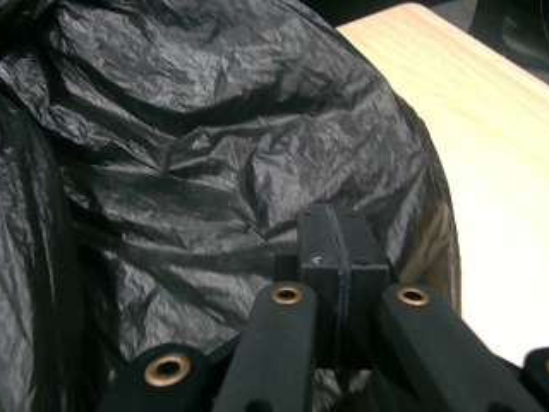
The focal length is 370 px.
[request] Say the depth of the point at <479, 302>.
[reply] 28.6 cm
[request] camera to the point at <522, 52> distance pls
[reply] 139.1 cm
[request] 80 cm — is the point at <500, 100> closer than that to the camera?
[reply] yes
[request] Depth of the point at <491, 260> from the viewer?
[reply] 30.4 cm
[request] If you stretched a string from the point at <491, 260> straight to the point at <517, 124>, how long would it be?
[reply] 17.5 cm
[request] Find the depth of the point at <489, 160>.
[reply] 36.6 cm
